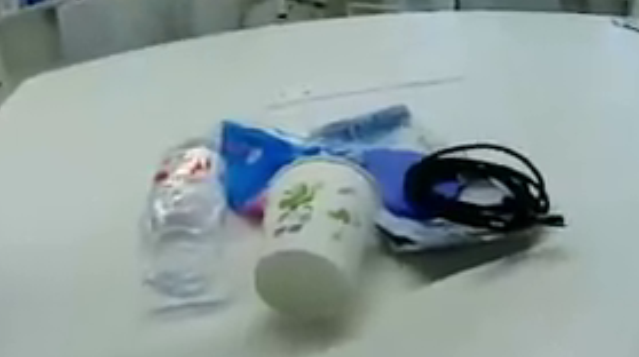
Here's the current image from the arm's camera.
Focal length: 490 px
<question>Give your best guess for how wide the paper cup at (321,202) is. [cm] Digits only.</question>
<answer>5.7</answer>
